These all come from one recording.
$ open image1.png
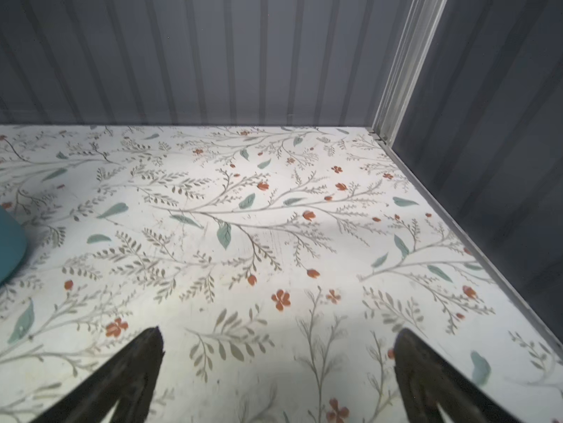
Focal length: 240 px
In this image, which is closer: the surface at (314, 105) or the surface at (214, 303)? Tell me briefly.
The nearer one is the surface at (214, 303).
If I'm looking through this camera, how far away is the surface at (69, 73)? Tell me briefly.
14.8in or so.
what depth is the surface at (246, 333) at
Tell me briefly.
7.2in, roughly.
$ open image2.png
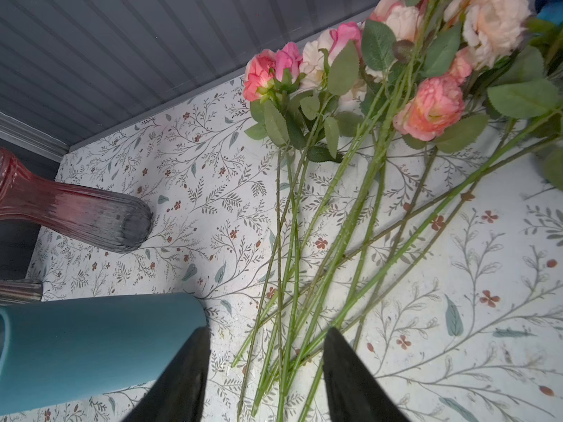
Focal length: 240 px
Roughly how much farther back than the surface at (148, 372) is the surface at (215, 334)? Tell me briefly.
I'd say 2.8in.
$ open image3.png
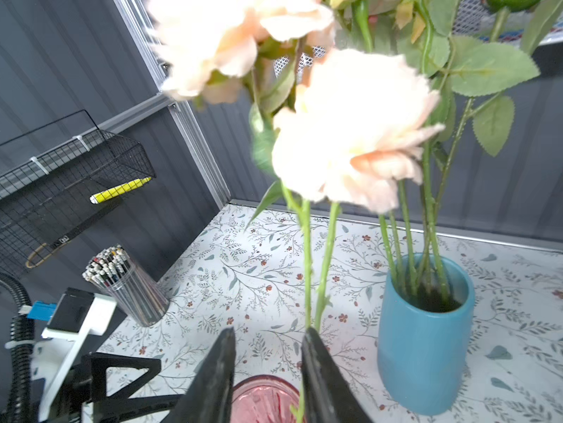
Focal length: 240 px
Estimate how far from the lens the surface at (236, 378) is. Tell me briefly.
Its depth is about 16.7in.
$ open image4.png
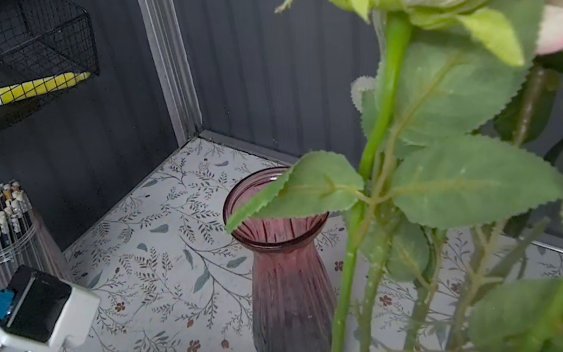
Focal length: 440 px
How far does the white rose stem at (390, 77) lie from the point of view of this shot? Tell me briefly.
Depth: 6.0in.
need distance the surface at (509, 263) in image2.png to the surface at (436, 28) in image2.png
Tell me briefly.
Looks like 9.0in.
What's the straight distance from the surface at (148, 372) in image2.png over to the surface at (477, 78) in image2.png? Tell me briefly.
Approximately 18.9in.
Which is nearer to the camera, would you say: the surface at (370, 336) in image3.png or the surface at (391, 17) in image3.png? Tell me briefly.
I'd say the surface at (391, 17) in image3.png.
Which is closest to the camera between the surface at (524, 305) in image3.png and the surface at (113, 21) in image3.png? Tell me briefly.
the surface at (524, 305) in image3.png
